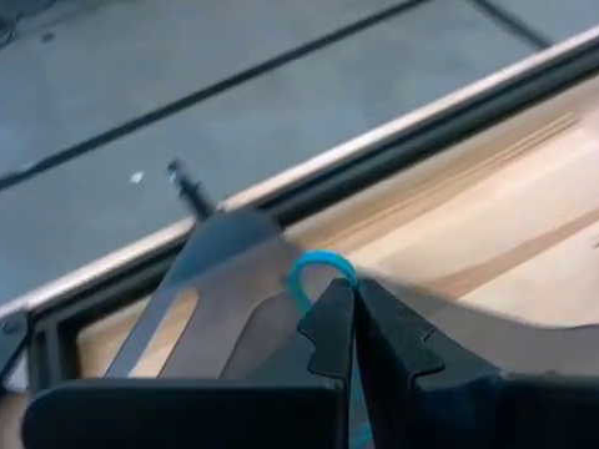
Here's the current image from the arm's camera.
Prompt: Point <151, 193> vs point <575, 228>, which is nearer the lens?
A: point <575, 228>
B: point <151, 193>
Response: A

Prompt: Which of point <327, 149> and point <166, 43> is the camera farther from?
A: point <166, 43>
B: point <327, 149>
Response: A

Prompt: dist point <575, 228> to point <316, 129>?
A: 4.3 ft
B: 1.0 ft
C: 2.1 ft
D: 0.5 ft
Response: A

